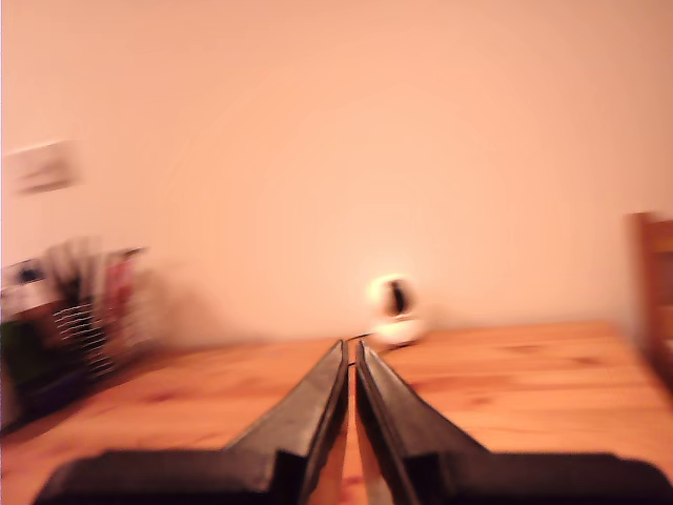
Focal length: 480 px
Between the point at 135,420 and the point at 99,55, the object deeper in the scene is the point at 99,55.
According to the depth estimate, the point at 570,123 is seventy-seven centimetres from the camera.
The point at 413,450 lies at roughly eight centimetres from the camera.
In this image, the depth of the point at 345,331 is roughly ninety-six centimetres.
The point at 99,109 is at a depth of ninety-seven centimetres.
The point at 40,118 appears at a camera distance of one hundred centimetres.
